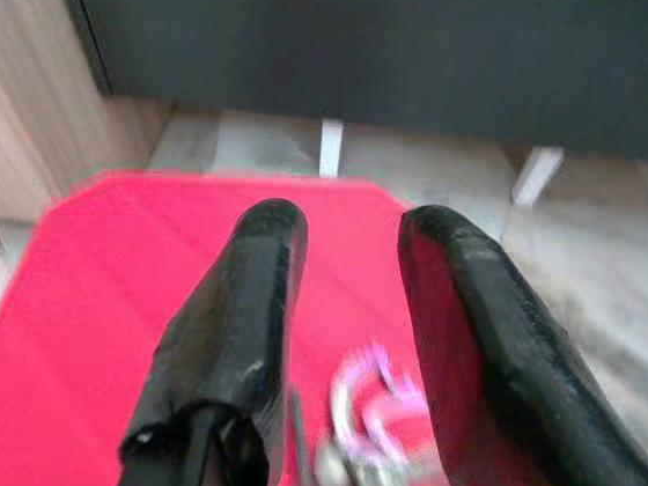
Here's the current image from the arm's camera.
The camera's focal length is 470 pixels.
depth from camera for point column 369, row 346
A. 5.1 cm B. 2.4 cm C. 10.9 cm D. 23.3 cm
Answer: D. 23.3 cm
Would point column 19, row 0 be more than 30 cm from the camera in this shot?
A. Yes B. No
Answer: A. Yes
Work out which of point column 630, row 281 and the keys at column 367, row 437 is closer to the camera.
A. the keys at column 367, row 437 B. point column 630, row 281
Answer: A. the keys at column 367, row 437
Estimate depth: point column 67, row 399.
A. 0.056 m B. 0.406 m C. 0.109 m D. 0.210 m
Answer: D. 0.210 m
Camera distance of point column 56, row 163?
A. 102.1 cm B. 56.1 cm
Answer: B. 56.1 cm
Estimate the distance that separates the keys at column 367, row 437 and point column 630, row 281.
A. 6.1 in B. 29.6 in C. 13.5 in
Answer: B. 29.6 in
